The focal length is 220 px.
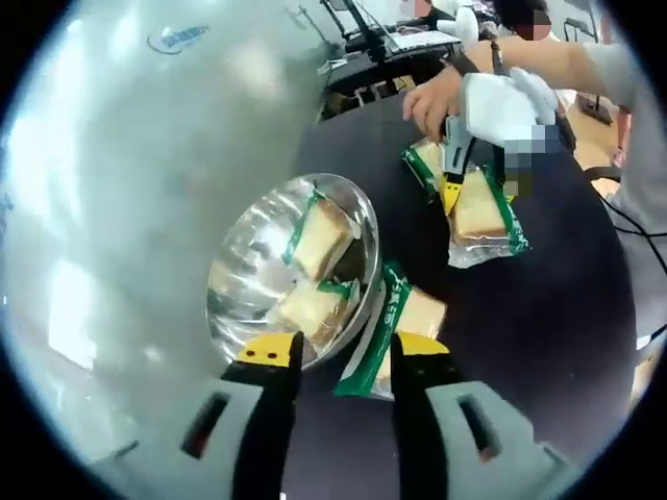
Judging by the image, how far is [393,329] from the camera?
0.633 ft

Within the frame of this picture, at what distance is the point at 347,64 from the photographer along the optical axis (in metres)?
1.084

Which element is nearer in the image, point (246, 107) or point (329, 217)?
point (329, 217)

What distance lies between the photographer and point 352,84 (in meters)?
0.974

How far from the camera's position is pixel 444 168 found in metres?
0.227

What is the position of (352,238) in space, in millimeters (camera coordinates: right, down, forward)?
(16, -7, 288)

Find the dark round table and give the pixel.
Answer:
(542, 333)

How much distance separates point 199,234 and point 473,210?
431 mm

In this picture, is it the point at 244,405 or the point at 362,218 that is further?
the point at 362,218

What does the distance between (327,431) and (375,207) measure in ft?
1.255

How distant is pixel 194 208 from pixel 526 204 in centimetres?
56.9

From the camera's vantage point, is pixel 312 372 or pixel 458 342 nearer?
pixel 458 342

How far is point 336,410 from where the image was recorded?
24.2 cm

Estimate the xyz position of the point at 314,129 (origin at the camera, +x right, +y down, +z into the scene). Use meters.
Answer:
(-0.096, -0.422, 0.738)

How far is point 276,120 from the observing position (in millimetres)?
623

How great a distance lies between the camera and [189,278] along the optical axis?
1.008 feet

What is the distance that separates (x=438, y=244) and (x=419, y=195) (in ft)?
0.345

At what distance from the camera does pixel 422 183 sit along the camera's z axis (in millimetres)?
361

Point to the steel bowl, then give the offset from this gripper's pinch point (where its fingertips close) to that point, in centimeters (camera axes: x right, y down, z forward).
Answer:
(286,270), offset (-8.0, -1.0, 20.6)
